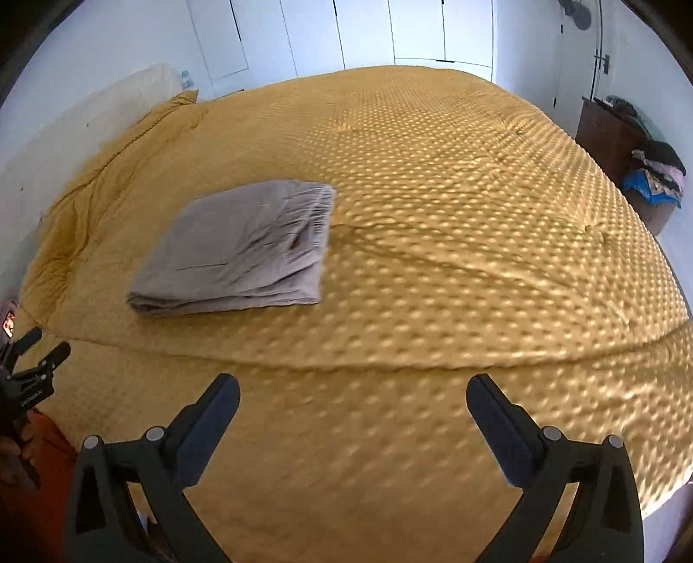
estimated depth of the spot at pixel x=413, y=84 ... 0.981 meters.
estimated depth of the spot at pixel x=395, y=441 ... 0.219 meters.
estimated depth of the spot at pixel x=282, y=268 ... 0.336 meters.
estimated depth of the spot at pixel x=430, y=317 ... 0.297 meters.
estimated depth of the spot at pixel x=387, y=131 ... 0.635 meters.
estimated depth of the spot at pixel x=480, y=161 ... 0.496 meters.
